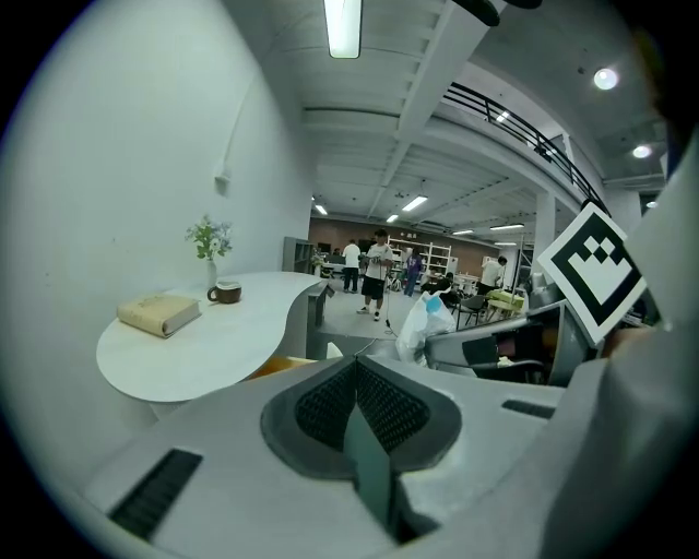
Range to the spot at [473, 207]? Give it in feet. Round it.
11 ft
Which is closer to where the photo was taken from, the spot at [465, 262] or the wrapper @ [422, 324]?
the wrapper @ [422, 324]
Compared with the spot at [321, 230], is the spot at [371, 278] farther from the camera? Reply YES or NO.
NO
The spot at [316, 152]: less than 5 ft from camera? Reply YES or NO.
NO
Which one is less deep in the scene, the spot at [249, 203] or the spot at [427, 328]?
the spot at [427, 328]
